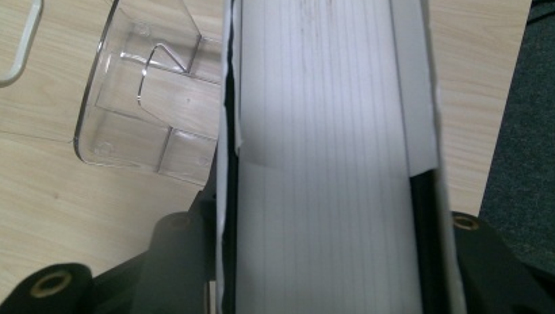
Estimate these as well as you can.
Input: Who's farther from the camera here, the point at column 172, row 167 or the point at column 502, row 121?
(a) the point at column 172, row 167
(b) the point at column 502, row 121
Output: (b) the point at column 502, row 121
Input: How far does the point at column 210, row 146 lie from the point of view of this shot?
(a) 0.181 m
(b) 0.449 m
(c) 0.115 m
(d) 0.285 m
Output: (d) 0.285 m
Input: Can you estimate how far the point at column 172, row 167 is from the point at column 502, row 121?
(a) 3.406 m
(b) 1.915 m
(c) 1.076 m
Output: (c) 1.076 m
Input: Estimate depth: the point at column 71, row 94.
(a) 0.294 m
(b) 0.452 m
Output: (a) 0.294 m
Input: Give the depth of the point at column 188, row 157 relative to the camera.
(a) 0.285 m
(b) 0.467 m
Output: (a) 0.285 m
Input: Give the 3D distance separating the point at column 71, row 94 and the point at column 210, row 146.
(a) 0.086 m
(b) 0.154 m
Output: (b) 0.154 m
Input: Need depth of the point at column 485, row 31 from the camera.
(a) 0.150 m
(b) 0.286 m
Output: (b) 0.286 m
